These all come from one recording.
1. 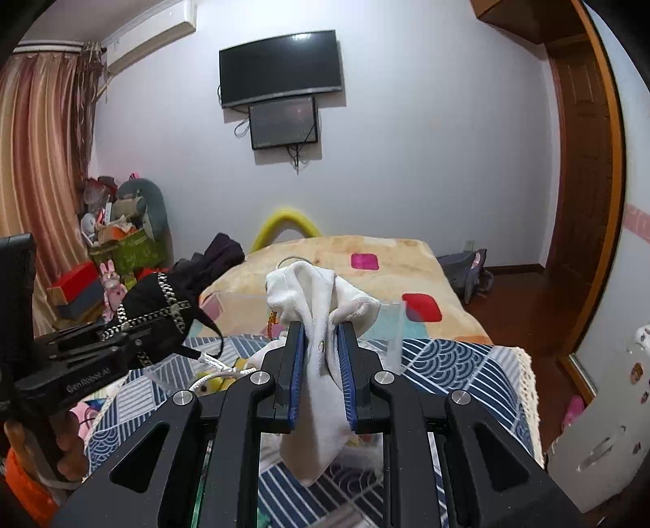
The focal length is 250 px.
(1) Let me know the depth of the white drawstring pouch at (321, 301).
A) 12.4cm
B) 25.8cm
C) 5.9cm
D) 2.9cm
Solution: A
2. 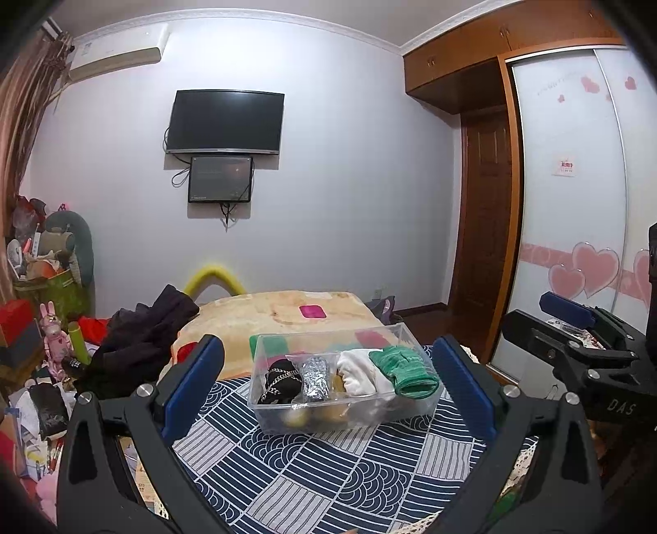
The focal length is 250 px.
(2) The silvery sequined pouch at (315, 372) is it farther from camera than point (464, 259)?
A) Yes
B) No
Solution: B
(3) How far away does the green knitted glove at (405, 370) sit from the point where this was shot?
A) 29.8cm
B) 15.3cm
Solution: A
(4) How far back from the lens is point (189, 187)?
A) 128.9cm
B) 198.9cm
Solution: A
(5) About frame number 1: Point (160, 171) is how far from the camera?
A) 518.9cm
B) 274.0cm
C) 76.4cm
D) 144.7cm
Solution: D
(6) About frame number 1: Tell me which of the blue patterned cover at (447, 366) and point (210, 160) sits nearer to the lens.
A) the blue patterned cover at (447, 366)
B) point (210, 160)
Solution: A
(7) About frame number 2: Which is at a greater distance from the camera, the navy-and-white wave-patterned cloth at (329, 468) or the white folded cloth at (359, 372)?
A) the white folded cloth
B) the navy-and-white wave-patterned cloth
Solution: A
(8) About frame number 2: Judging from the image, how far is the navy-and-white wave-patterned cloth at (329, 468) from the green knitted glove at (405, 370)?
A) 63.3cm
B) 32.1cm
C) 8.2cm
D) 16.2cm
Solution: D
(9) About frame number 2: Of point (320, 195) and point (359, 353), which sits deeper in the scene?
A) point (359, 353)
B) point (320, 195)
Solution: B
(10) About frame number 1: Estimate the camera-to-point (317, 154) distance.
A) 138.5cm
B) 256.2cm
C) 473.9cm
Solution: A
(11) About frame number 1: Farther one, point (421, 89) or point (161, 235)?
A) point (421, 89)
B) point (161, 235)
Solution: B
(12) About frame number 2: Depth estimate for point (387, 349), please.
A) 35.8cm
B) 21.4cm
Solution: A
